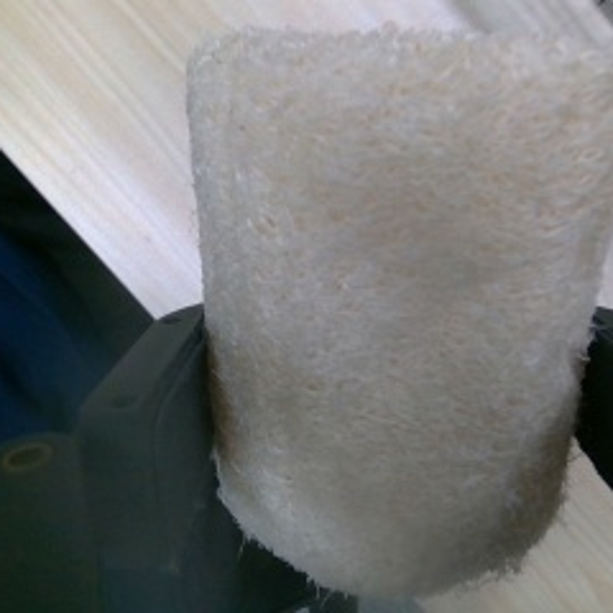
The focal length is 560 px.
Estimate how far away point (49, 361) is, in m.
0.299
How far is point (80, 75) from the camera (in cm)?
22.5
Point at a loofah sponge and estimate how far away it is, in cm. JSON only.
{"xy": [417, 159], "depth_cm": 5.8}
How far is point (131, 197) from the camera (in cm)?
23.3
